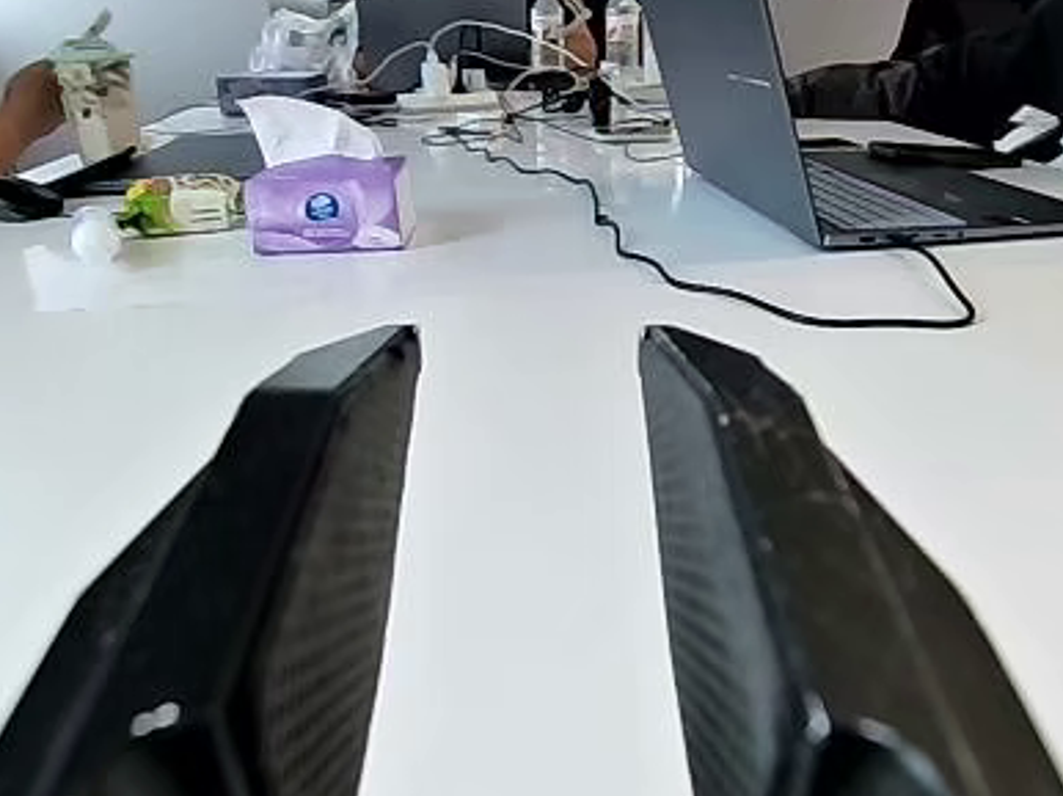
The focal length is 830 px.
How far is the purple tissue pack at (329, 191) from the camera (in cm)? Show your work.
Physical size: about 7.6 cm
Edges: (329, 155), (329, 252)
Size in pixels = 252 - 155 = 97 px
Depth = focal length * physical size / size in pixels = 830 * 7.6 / 97 = 65.0 cm
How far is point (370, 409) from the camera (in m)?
0.078
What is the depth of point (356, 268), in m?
0.633
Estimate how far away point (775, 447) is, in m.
0.068
